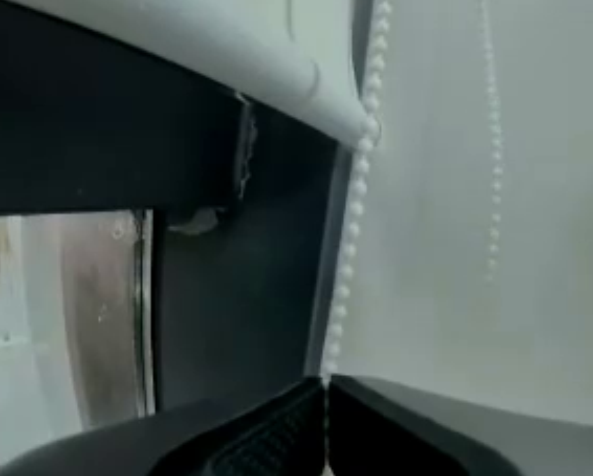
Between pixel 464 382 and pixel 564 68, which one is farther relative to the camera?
pixel 464 382

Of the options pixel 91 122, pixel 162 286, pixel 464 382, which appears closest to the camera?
pixel 91 122

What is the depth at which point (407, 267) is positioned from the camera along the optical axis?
0.612 ft

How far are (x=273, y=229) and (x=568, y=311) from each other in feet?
0.609

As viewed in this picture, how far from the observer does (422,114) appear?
6.88 inches

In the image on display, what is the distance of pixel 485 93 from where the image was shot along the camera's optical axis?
0.156 metres

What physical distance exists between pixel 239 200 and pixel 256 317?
7.6 cm

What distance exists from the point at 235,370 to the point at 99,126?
0.586 ft

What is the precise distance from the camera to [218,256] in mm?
207

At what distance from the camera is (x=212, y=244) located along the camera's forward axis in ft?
0.681

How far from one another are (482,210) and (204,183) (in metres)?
0.156

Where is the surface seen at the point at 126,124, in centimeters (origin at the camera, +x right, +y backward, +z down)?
(-6.5, -11.0, -4.2)

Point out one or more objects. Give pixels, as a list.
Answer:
- bead chain (371, 105)

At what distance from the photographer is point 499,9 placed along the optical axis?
0.143 metres

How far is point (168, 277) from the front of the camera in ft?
0.756

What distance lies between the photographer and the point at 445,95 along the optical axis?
167mm

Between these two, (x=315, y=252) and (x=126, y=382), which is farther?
(x=126, y=382)

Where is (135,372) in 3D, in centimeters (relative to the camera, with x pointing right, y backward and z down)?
(-14.6, -26.0, 12.0)
